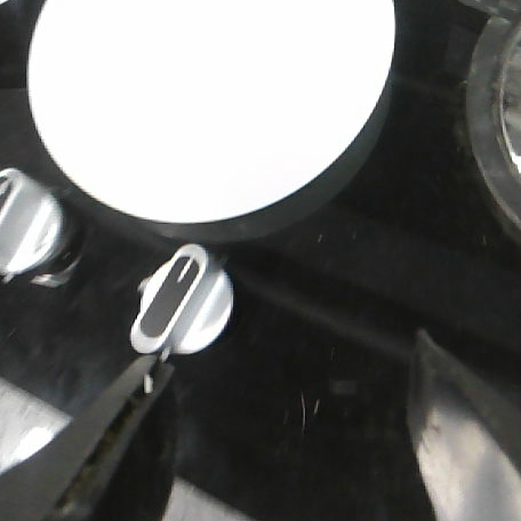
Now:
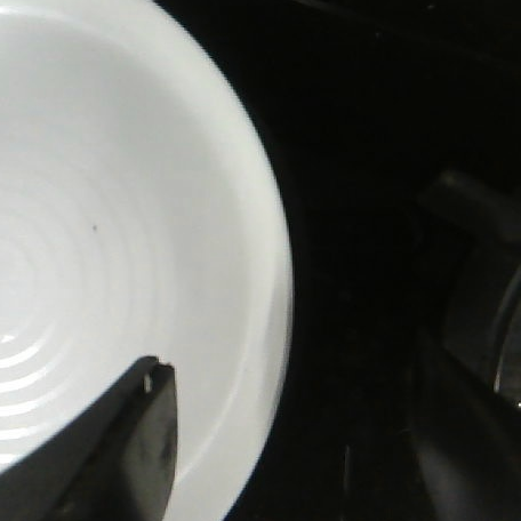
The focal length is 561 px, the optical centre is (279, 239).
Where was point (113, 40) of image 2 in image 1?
out of view
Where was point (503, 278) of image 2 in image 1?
[503, 36]
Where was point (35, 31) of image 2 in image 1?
out of view
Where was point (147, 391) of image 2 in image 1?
on the gripper
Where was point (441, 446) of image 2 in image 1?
on the gripper
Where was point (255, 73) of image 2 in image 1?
out of view
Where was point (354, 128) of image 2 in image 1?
out of view
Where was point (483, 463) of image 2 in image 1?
on the gripper
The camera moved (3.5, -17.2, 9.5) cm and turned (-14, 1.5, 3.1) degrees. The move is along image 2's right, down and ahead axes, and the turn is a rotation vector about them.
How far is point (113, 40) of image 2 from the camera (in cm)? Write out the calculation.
Match in image 1: out of view, so can't triangulate
Estimated depth ≈ 15.7 cm
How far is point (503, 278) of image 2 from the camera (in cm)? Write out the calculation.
Match in image 1: (503, 36)
Lens distortion: small
Without the rotation = (503, 36) rotated by (14, -1.5, -3.1) degrees = (498, -148)
Parallax in y = -148 - 278 = -426 px
Pixels from centre = -148 - 239 = -387 px
Depth = (focal length × move down - pixels from centre × move ahead) / parallax = (561 × (-17.2) - (-387) × 9.5) / (-426) = (-9649.2 - (-3676.5)) / (-426) = -5972.7 / (-426) = 14.0 cm
